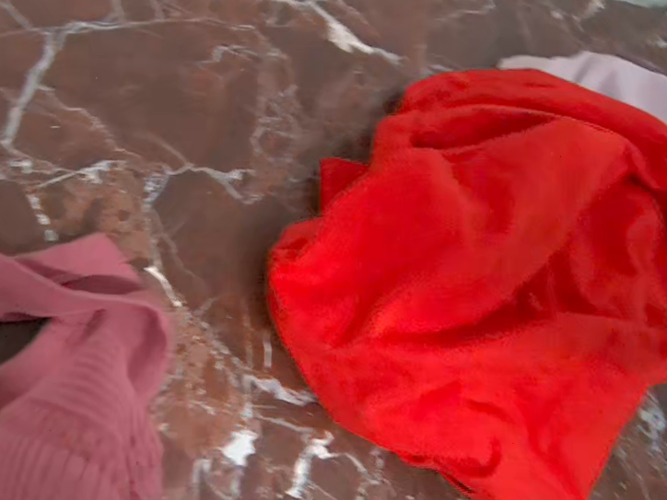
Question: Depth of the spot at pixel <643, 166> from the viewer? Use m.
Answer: approximately 0.487m

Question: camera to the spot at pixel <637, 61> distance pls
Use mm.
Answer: approximately 722mm

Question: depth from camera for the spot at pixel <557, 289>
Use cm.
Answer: approximately 43.7cm

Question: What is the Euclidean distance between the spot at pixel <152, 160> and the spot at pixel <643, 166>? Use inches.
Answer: approximately 12.5in

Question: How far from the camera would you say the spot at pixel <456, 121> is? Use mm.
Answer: approximately 474mm

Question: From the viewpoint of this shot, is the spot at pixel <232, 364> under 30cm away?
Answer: nope

